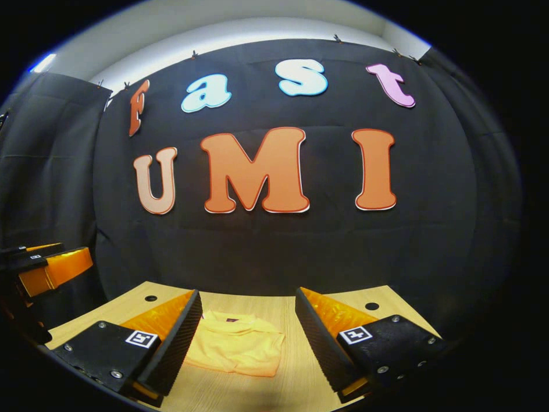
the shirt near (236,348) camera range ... 34.1 cm.
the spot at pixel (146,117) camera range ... 62.2 cm.
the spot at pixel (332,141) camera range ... 58.0 cm.
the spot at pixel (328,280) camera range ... 63.8 cm.
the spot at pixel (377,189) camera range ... 57.7 cm.
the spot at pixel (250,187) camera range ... 60.7 cm.
